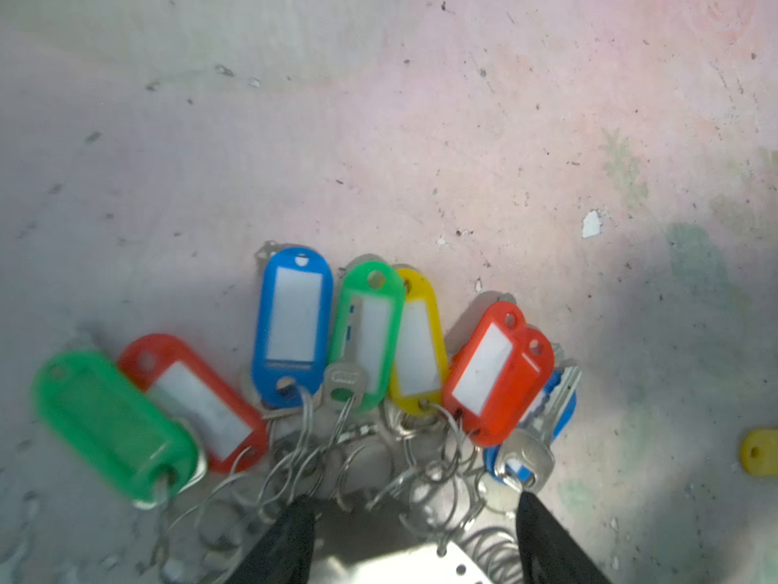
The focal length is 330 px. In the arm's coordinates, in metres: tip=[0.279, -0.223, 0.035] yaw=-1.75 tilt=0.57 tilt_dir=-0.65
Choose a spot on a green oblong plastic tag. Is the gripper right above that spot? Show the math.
Green oblong plastic tag: at (137, 447)
Where the gripper would land: (389, 474)
Offset right in the picture ≈ -0.073 m
Offset up in the picture ≈ 0.018 m
Picture right, in the arm's axes = (cos(yaw), sin(yaw)) = (cos(-1.75), sin(-1.75)) = (-0.178, -0.984)
Picture up, in the arm's axes = (-sin(yaw), cos(yaw)) = (0.984, -0.178)
Move = offset right × picture right + offset up × picture up = -0.073 × (-0.178, -0.984) + 0.018 × (0.984, -0.178) = (0.031, 0.069) m
New position = tip + move = (0.279, -0.223) + (0.031, 0.069) = (0.310, -0.154) m
Distance to move = √(0.031² + 0.069²) = 0.076 m
Lined up (within 0.02 m)? 0.076 ≥ 0.02, so no
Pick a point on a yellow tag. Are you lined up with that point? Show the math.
Yellow tag: at (772, 453)
Where the gripper would land: (389, 474)
Offset right in the picture ≈ 0.196 m
Offset up in the picture ≈ -0.010 m (measured parallel to the ground, though from here the point appears above the landing spot)
Picture right, in the arm's axes = (cos(yaw), sin(yaw)) = (cos(-1.75), sin(-1.75)) = (-0.178, -0.984)
Picture up, in the arm's axes = (-sin(yaw), cos(yaw)) = (0.984, -0.178)
Move = offset right × picture right + offset up × picture up = 0.196 × (-0.178, -0.984) + (-0.010) × (0.984, -0.178) = (-0.045, -0.191) m
New position = tip + move = (0.279, -0.223) + (-0.045, -0.191) = (0.234, -0.414) m
Distance to move = √((-0.045)² + (-0.191)²) = 0.196 m
Lined up (within 0.02 m)? 0.196 ≥ 0.02, so no
